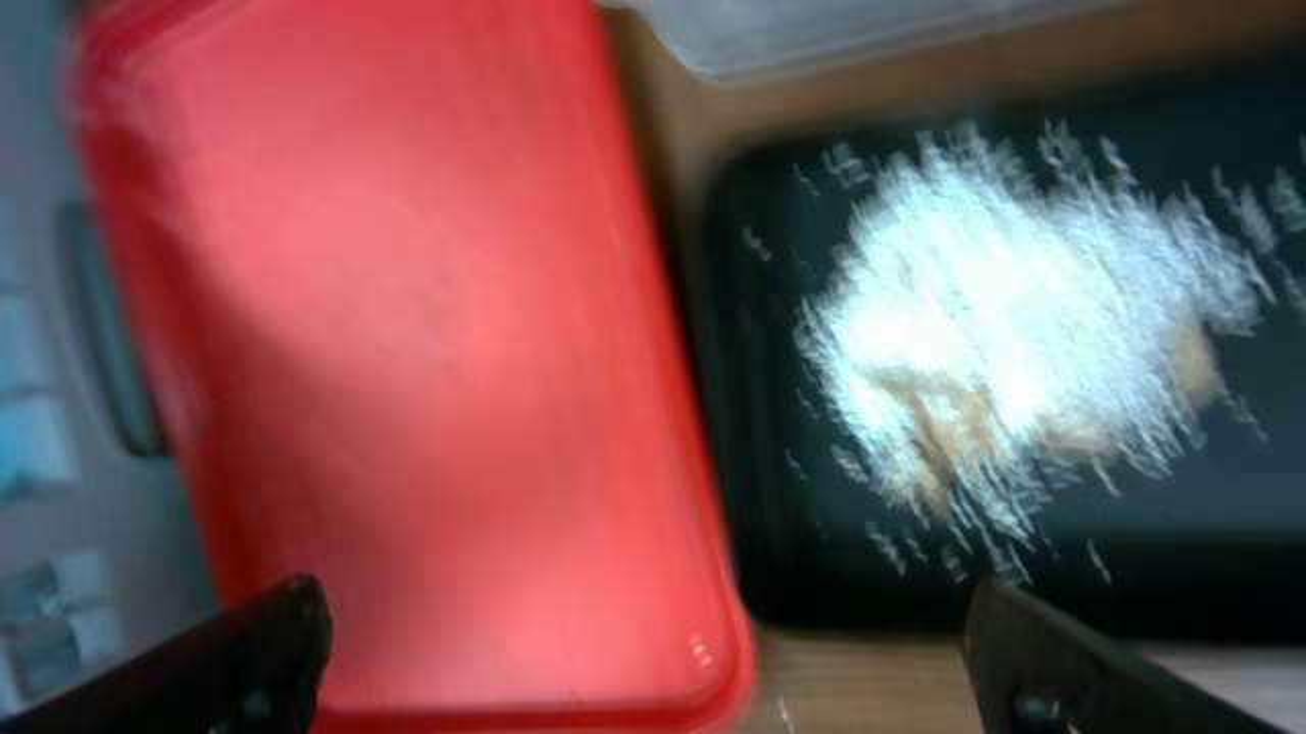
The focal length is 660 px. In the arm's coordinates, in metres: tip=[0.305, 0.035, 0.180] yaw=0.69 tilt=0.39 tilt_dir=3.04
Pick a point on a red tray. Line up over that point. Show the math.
Red tray: at (360, 162)
Spot straight below the gripper: (776, 384)
Offset right in the picture: about -0.200 m
Offset up in the picture: about 0.096 m
Picture right, in the arm's axes = (cos(yaw), sin(yaw)) = (cos(0.69), sin(0.69)) = (0.771, 0.637)
Picture up, in the arm's axes = (-sin(yaw), cos(yaw)) = (-0.637, 0.771)
Move = offset right * picture right + offset up * picture up = -0.200 * (0.771, 0.637) + 0.096 * (-0.637, 0.771) = (-0.215, -0.053) m
Goal = tip + move = (0.305, 0.035) + (-0.215, -0.053) = (0.090, -0.018) m
Length of the move = sqrt((-0.215)^2 + (-0.053)^2) = 0.221 m
Already lined up (within 0.02 m)? 0.221 >= 0.02, so no
